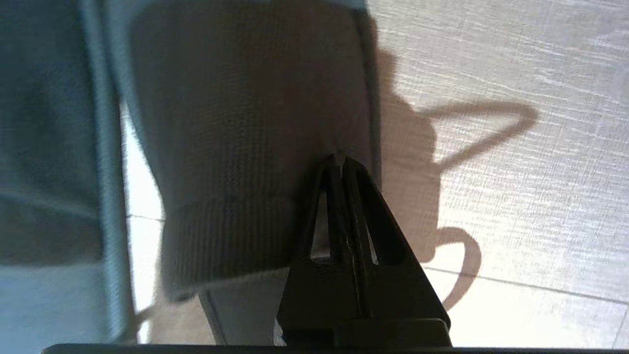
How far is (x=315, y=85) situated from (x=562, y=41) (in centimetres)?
12.6

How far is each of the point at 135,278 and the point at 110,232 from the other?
2.7 cm

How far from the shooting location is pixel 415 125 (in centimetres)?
15.2

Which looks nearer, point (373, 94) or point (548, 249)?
point (373, 94)

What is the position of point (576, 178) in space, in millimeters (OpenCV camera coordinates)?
(139, 0, 167)

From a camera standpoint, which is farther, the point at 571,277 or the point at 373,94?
the point at 571,277

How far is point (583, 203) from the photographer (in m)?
0.170

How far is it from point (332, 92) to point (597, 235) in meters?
0.170

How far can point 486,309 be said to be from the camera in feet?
0.578

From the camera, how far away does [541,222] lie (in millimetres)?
170

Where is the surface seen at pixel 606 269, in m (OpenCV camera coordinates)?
(0.167, 0.053, 0.180)

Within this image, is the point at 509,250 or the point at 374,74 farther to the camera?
the point at 509,250

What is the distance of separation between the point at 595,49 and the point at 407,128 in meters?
0.103

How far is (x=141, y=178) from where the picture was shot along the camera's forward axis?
149mm

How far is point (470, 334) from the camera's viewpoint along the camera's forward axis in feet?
0.587

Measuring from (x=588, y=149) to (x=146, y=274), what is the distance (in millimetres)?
239

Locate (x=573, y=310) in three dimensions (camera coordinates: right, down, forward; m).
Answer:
(0.151, 0.078, 0.183)

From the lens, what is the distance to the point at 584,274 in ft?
0.587

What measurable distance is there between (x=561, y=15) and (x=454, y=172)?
90mm

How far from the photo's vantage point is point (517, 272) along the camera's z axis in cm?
17.3

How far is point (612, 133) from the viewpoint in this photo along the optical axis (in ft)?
0.539
